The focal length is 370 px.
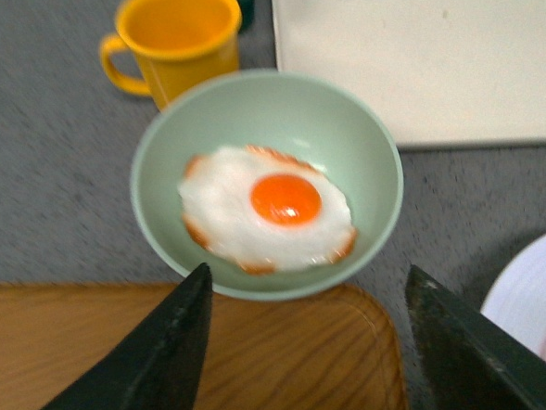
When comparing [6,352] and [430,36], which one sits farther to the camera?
[430,36]

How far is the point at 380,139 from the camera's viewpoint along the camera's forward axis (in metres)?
0.20

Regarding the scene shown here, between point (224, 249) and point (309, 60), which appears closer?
point (224, 249)

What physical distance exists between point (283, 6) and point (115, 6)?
16.5 centimetres

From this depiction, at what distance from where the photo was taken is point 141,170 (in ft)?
0.62

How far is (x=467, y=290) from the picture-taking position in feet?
0.71

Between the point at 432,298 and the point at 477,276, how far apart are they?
0.16 meters

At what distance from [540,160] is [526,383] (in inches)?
10.45

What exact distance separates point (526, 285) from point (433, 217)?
2.74 inches

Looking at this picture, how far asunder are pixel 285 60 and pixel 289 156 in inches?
4.53

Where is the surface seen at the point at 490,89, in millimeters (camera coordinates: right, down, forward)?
(178, -94, 302)

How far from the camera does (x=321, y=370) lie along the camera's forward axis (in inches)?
7.16

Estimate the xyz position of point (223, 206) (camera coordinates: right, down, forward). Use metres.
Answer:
(-0.028, 0.001, 0.210)

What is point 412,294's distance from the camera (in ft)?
0.31

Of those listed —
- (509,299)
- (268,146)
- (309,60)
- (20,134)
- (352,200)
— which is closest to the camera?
(509,299)

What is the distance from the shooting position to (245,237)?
19.9 cm

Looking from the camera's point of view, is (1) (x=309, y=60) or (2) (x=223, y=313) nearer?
(2) (x=223, y=313)

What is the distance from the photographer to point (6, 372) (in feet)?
0.59

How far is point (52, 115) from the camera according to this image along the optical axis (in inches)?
11.21

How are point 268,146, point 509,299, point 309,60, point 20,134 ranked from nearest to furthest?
point 509,299 → point 268,146 → point 20,134 → point 309,60

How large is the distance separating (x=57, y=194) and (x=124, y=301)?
0.10m

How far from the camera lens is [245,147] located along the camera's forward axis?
0.24 metres

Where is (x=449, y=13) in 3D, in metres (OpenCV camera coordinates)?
(0.166, -0.180, 0.349)
